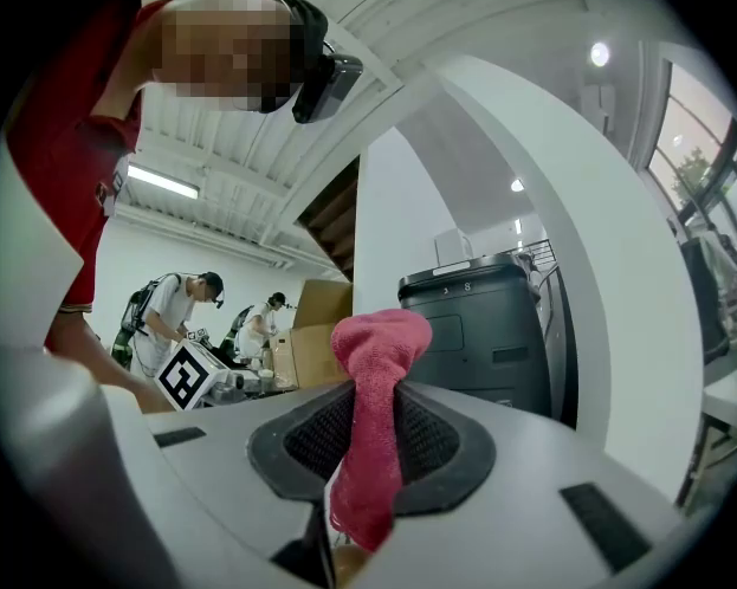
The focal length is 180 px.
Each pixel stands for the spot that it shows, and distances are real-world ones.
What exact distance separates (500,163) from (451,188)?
111.0cm

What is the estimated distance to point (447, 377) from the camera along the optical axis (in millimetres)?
533

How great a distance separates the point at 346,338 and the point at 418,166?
2.89 metres

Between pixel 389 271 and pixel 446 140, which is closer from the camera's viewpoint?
pixel 389 271

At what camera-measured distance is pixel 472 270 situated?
1.734ft

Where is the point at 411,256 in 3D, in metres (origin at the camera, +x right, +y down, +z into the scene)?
(0.320, -0.290, 1.301)

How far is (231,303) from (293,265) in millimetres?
1311

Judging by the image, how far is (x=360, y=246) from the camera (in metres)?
1.00

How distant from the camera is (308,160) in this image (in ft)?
5.11

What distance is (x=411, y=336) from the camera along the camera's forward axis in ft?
0.37

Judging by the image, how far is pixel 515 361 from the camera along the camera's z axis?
1.417ft

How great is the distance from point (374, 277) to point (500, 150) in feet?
11.64

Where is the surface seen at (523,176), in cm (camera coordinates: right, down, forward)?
(316.1, -243.0, 251.8)

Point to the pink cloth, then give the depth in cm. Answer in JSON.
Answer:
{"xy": [380, 347], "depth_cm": 10.3}

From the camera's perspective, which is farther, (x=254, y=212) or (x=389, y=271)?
(x=254, y=212)

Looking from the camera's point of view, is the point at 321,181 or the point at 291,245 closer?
the point at 321,181

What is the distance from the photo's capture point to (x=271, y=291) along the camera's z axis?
3.14 m

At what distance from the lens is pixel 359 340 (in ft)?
0.36
